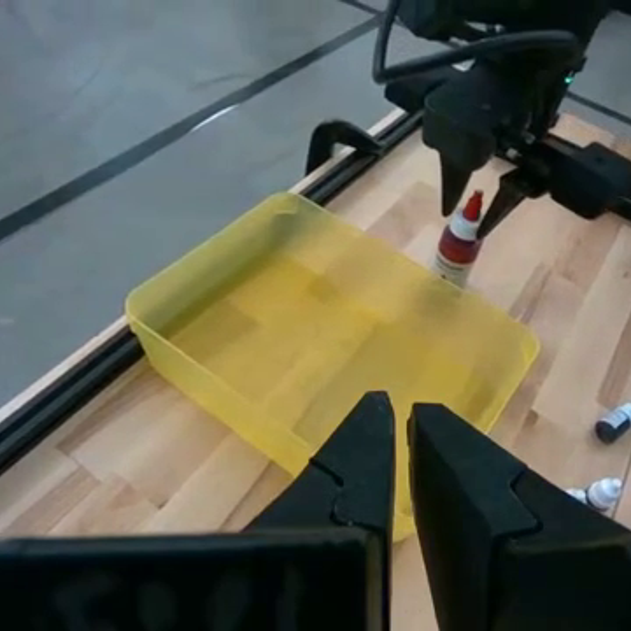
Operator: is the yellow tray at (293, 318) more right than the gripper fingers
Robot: no
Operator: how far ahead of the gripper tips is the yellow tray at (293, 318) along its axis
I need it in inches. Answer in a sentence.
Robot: The along-axis distance from the fingertips to the yellow tray at (293, 318) works out to 14.3 inches.
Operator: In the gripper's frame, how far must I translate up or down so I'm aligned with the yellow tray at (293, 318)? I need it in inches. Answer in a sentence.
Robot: The gripper's vertical error to the yellow tray at (293, 318), expressed in its own frame, is 4.3 inches down.
